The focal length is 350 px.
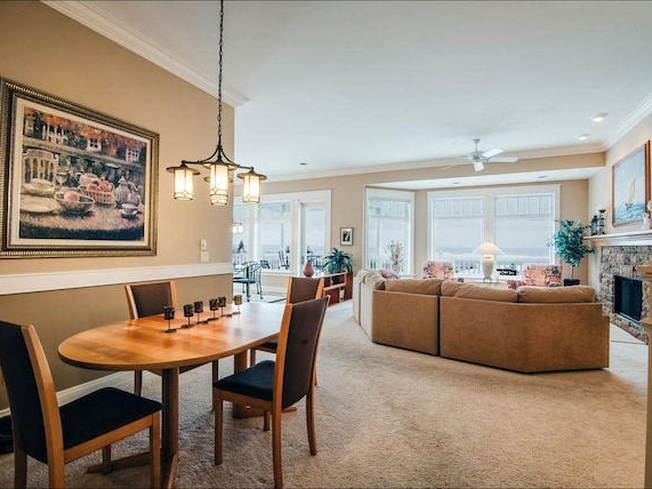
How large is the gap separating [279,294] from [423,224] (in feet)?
12.2

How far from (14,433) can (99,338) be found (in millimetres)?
496

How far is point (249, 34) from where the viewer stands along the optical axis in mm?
2882

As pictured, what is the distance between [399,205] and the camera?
26.9 feet

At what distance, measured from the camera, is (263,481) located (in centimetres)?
182

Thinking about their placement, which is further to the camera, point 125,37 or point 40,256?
point 125,37

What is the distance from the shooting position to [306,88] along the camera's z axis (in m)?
3.88

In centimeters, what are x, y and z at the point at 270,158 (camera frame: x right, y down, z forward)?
(-110, -170, 701)

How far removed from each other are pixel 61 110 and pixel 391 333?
3625 millimetres

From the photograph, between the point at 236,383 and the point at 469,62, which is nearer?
the point at 236,383

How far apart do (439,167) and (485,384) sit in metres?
4.88

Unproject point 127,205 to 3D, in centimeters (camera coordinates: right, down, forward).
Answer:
(-164, -33, 296)

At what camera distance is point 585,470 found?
189cm

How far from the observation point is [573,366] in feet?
10.9

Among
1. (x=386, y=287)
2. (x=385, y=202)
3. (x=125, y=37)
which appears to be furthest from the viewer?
(x=385, y=202)

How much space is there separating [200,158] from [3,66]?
5.31 ft

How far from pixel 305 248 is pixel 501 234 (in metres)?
4.41

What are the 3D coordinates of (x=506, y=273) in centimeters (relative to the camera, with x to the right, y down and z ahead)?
(372, 60, 719)

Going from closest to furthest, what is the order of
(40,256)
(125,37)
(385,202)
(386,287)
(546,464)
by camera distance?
1. (546,464)
2. (40,256)
3. (125,37)
4. (386,287)
5. (385,202)

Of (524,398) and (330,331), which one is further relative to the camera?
(330,331)

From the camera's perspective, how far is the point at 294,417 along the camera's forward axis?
2.47 meters

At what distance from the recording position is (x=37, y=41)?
2381 mm

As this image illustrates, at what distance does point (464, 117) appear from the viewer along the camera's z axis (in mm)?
4643
